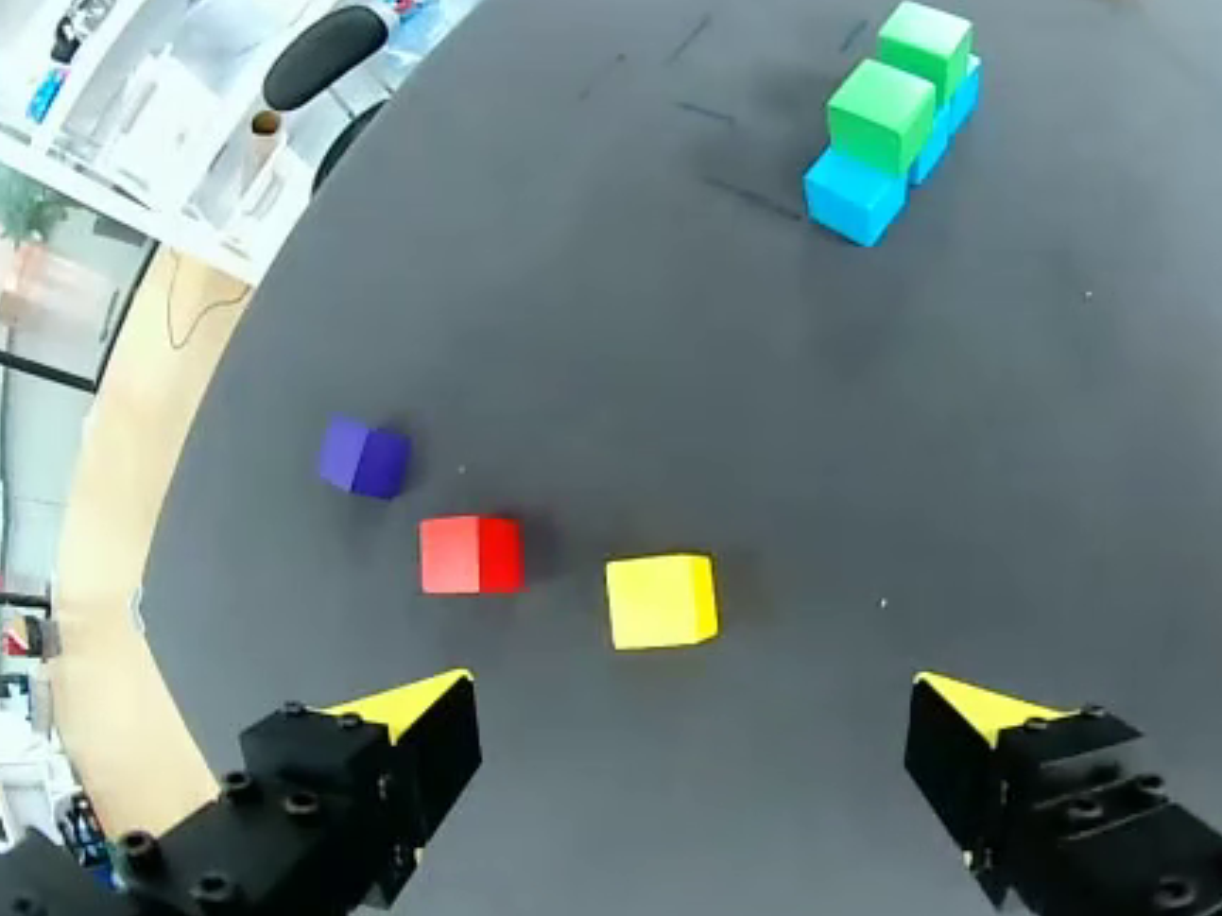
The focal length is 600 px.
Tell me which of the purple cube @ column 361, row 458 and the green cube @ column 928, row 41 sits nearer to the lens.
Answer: The green cube, it seems.
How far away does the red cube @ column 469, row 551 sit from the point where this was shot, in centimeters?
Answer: I'd estimate 21.7 centimeters.
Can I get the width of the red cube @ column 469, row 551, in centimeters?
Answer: About 2.9 centimeters across.
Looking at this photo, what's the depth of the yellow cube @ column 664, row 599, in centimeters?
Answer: Roughly 19.3 centimeters.
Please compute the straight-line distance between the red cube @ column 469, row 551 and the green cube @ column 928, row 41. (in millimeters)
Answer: Around 265 millimeters.
